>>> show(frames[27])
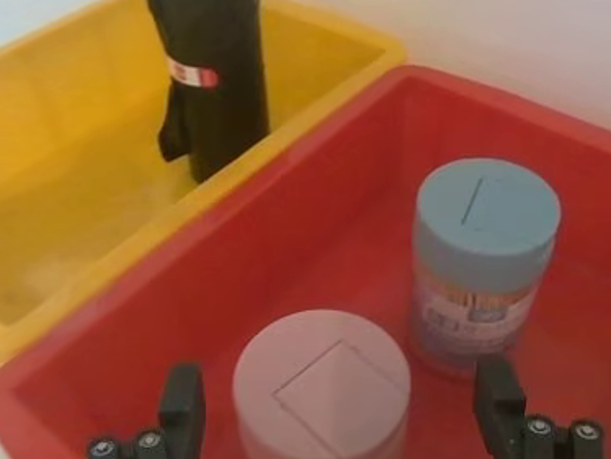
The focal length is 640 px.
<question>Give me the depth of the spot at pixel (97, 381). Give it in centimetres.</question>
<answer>22.3 centimeters</answer>
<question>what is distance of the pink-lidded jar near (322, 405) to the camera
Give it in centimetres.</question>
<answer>16.9 centimeters</answer>
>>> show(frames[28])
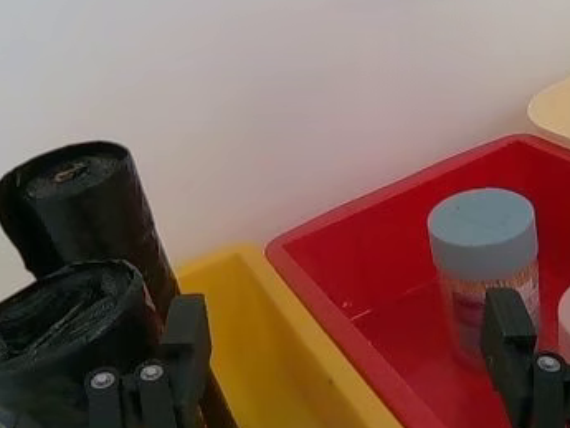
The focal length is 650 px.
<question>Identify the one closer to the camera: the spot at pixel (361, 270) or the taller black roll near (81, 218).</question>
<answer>the taller black roll near (81, 218)</answer>
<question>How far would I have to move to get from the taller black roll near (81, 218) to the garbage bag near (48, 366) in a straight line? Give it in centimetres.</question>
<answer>10.0 centimeters</answer>
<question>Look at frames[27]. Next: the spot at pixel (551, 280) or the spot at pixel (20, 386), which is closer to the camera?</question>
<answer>the spot at pixel (20, 386)</answer>
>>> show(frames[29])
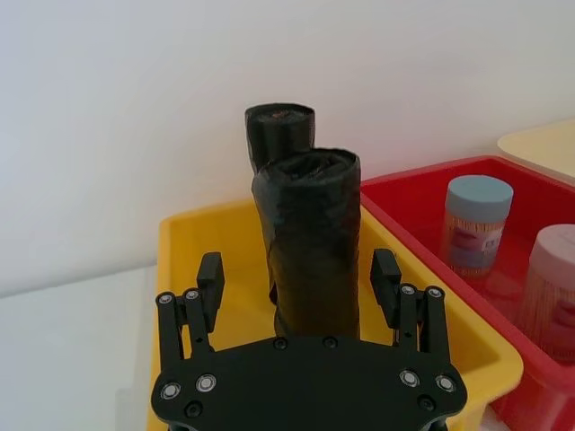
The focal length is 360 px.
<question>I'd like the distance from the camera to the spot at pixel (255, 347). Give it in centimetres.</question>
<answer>12.2 centimeters</answer>
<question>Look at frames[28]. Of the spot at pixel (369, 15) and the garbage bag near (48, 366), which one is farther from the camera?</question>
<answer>the spot at pixel (369, 15)</answer>
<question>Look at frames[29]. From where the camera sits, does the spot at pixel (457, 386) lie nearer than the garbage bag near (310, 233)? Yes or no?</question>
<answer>yes</answer>
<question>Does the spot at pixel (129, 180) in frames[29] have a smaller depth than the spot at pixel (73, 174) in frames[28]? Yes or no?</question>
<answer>no</answer>
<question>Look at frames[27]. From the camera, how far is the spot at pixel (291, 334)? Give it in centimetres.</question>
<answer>18.5 centimeters</answer>
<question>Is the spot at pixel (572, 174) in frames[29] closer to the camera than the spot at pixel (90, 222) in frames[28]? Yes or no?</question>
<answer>no</answer>
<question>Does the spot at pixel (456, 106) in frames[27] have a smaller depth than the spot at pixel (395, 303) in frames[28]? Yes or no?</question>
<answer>yes</answer>
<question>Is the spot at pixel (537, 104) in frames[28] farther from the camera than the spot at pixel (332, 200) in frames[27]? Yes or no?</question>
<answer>yes</answer>
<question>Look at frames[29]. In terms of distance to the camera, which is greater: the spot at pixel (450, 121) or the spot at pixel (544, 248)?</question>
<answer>the spot at pixel (450, 121)</answer>
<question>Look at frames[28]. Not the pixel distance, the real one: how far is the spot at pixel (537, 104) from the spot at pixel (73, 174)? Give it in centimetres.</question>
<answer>30.0 centimeters</answer>
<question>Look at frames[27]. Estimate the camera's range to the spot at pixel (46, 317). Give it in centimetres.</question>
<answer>21.2 centimeters</answer>
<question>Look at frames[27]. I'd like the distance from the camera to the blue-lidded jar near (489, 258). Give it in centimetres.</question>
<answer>20.7 centimeters</answer>
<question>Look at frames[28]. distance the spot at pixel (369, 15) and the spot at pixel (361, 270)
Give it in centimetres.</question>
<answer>14.7 centimeters</answer>
